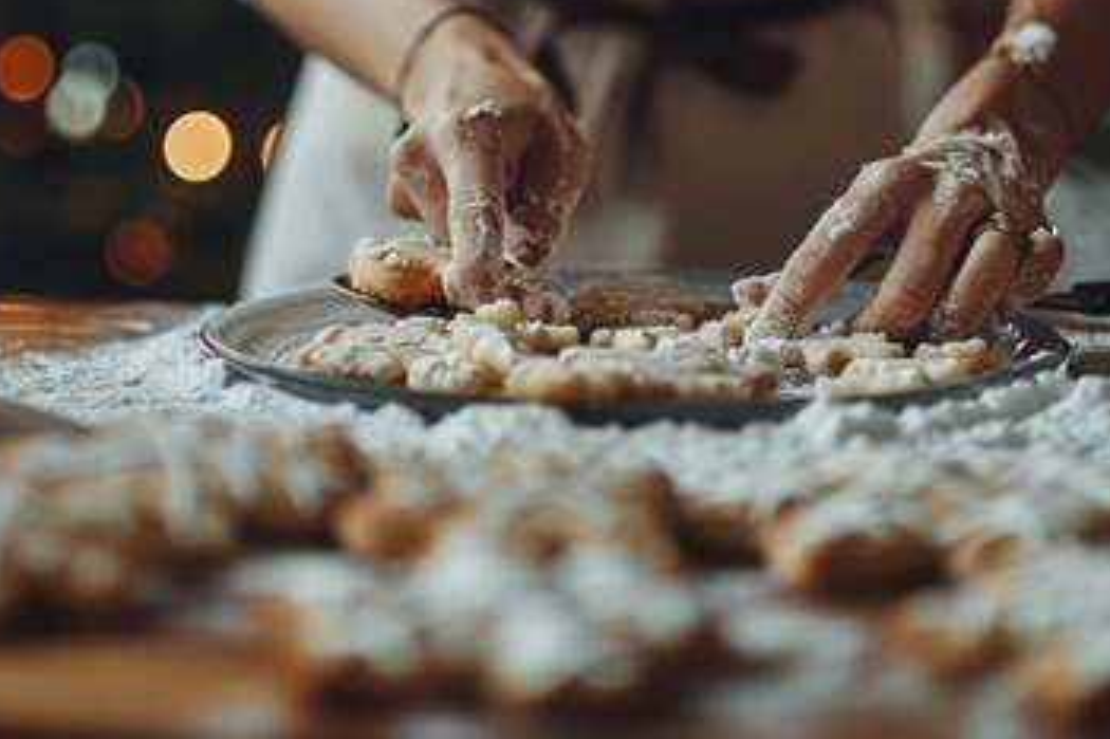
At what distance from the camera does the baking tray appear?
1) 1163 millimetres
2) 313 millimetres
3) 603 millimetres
1)
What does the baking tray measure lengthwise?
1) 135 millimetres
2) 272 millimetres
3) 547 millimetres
2)
